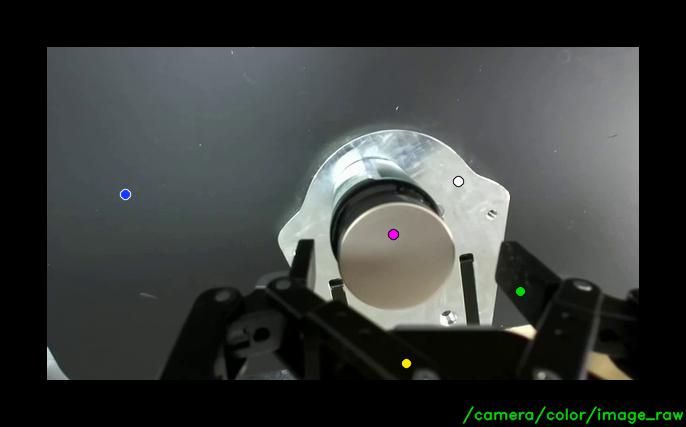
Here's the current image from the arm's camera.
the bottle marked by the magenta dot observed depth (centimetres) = 15
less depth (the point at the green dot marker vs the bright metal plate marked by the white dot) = point at the green dot marker
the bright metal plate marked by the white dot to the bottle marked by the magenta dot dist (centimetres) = 14
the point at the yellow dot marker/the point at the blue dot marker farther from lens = point at the blue dot marker
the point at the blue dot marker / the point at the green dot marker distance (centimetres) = 30
